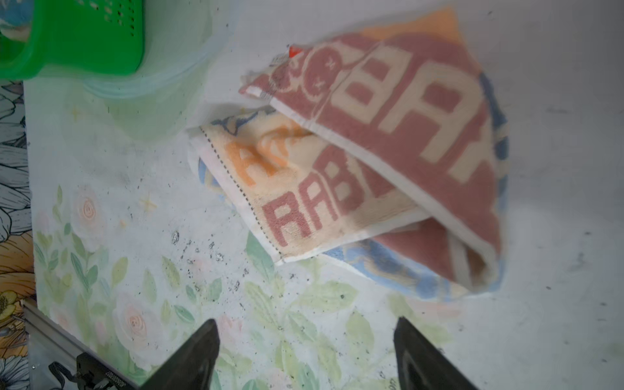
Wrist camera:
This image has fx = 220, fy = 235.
<question>Hit the green basket at (85, 34) sideways toward the farthest side edge of the frame. Which way is that, right or left?</question>
<answer>right</answer>
<question>If the two vertical halves of the frame changed places, would the part of the green basket at (85, 34) be found to the right of the centre line?</question>
<answer>yes</answer>
